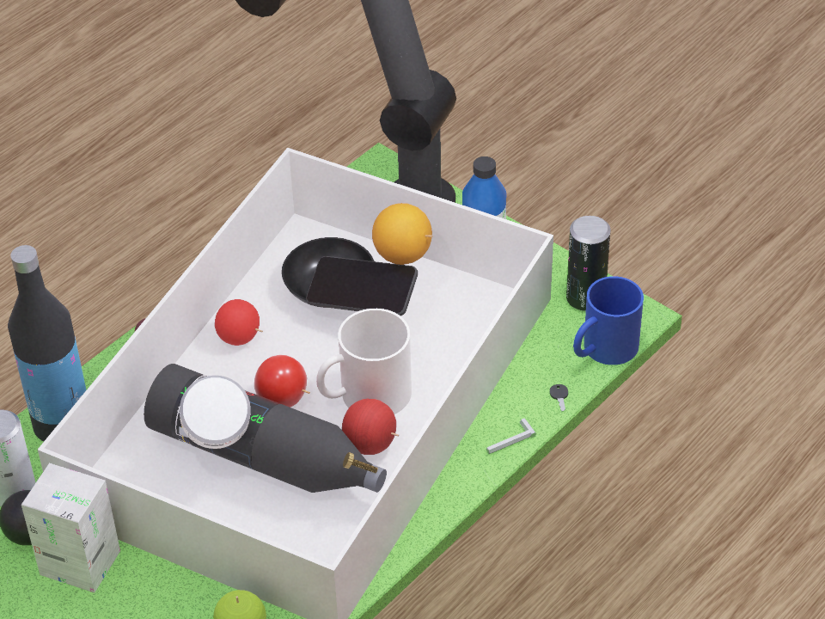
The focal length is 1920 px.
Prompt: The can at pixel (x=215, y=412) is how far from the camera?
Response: 2.31 m

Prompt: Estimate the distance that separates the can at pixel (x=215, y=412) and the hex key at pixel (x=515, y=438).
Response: 0.38 m

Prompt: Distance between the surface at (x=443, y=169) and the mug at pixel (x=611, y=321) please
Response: 1.34 m

